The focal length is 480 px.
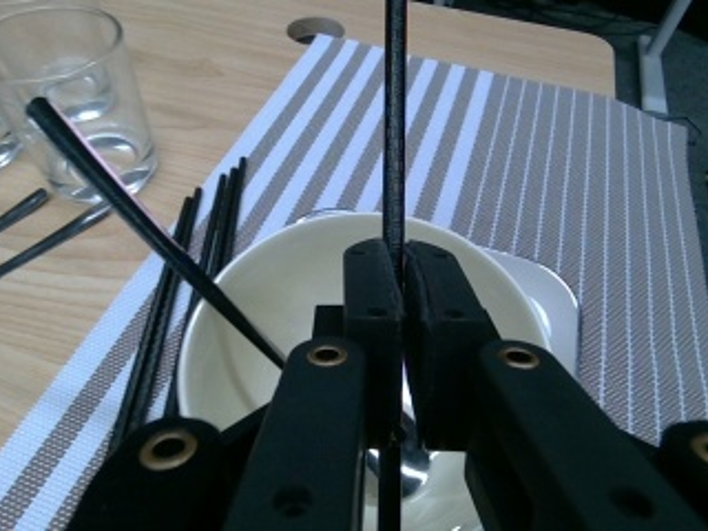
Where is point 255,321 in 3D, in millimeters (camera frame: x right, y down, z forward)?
(-39, 22, 191)

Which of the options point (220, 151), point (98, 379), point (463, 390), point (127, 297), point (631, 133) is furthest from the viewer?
point (631, 133)

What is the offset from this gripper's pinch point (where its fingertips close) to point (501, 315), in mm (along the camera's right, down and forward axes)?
(46, 12, 67)

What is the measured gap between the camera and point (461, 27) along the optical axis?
42.5 centimetres

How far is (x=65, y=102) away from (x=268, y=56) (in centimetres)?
19.7

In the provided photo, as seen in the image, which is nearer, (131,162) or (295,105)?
(131,162)

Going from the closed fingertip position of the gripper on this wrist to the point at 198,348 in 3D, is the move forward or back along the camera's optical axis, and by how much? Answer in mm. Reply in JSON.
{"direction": "forward", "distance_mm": 46}

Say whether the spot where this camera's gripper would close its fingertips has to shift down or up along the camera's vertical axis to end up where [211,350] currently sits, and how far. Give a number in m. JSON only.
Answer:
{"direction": "down", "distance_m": 0.023}

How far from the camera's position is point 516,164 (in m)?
0.317

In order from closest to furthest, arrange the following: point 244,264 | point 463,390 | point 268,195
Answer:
point 463,390
point 244,264
point 268,195

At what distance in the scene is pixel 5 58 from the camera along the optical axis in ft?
0.822

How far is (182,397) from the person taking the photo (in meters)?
0.145

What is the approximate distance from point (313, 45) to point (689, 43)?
188.5cm

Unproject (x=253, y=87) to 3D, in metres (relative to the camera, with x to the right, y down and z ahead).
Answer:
(-0.076, -0.134, 0.361)

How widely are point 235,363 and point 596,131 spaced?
0.301 meters

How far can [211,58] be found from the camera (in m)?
0.382

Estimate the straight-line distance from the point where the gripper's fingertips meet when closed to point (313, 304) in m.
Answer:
0.100

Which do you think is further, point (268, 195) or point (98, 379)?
point (268, 195)

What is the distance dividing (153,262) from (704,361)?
291 millimetres

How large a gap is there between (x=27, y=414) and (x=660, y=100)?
1.682 metres

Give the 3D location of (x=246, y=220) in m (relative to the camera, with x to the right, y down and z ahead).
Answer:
(-0.062, -0.026, 0.280)

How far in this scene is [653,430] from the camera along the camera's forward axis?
0.708 feet

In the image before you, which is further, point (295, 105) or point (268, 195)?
point (295, 105)

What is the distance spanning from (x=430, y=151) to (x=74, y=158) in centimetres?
22.7

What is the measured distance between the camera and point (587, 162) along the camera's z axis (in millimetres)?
322

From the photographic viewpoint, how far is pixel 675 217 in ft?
0.994

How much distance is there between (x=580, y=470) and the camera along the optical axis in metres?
0.052
